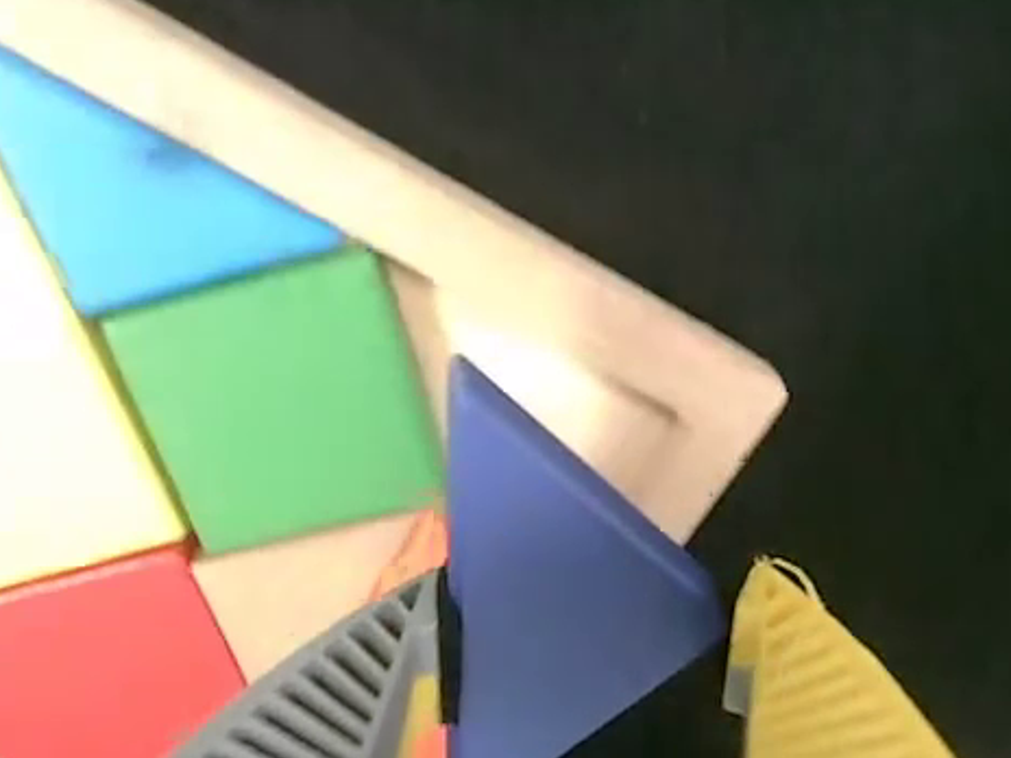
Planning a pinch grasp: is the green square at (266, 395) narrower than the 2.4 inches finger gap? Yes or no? Yes.
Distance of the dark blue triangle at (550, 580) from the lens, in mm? About 126 millimeters.
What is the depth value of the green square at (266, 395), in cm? About 12.8 centimeters.
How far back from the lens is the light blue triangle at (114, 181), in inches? About 4.6 inches.
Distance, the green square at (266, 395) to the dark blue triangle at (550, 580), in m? About 0.044 meters.
